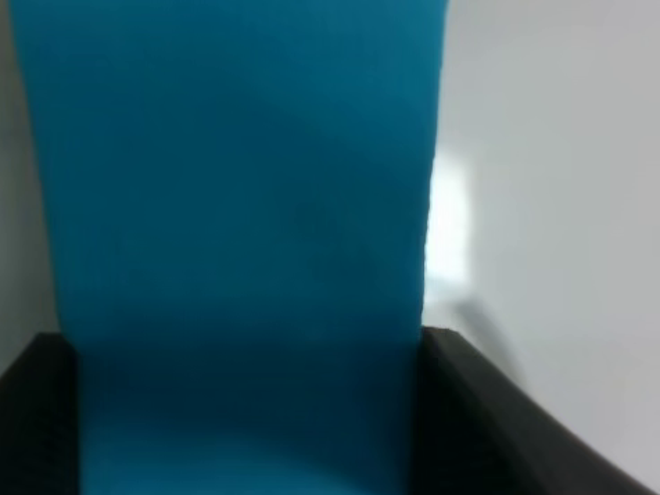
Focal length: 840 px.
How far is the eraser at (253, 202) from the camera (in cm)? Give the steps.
Actual size ~ 4.7 cm
Endpoints: (45, 202), (427, 202)
Size in the image = 427 - 45 = 382 px
Depth = focal length * actual size / size in the image = 840 * 4.7 / 382 = 10.3 cm
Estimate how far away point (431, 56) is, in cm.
9.8
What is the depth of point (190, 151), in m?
0.101
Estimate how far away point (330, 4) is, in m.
0.096
